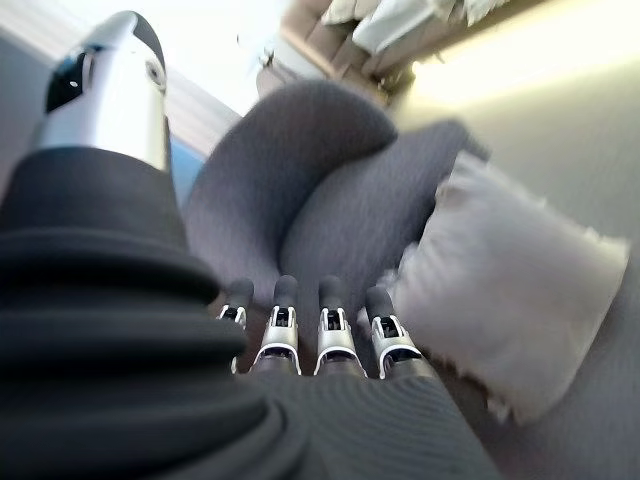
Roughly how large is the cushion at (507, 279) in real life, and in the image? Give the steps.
Real size ≈ 35.4 cm
Edges: (457, 369), (548, 208)
Apparent size = √((548 - 457)² + (369 - 208)²) = 185 px
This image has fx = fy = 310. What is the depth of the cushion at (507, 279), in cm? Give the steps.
Distance from the camera = focal length · real size / apparent size = 310 · 35.4 / 185 = 59.3 cm
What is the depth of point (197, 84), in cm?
199.7
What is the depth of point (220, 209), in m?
1.112
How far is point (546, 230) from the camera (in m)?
0.587
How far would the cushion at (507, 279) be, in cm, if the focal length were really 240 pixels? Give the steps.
Distance from the camera = focal length · real size / apparent size = 240 · 35.4 / 185 = 45.9 cm
